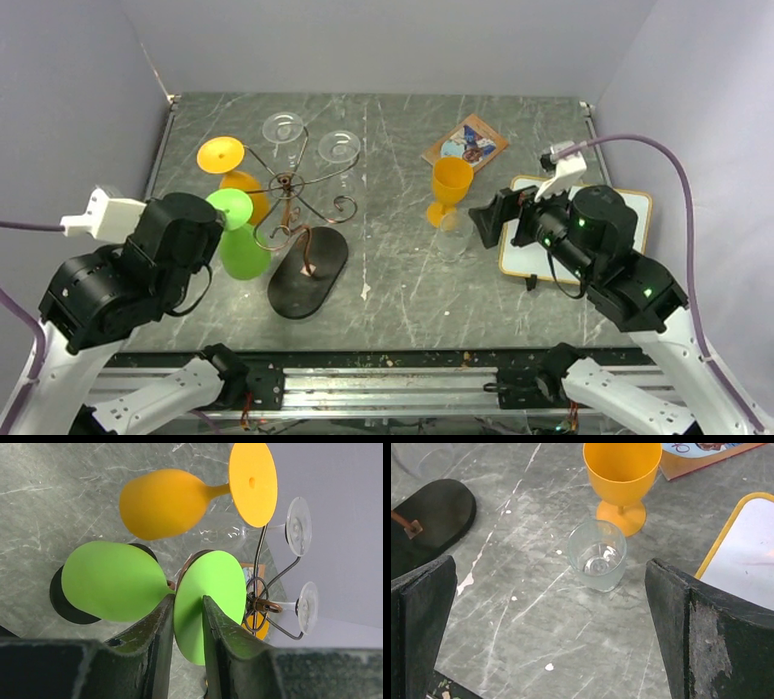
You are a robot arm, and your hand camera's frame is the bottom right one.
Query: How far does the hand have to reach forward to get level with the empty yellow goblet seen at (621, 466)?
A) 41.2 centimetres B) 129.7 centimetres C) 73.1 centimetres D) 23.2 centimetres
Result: D
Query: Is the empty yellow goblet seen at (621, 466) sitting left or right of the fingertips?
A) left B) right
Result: B
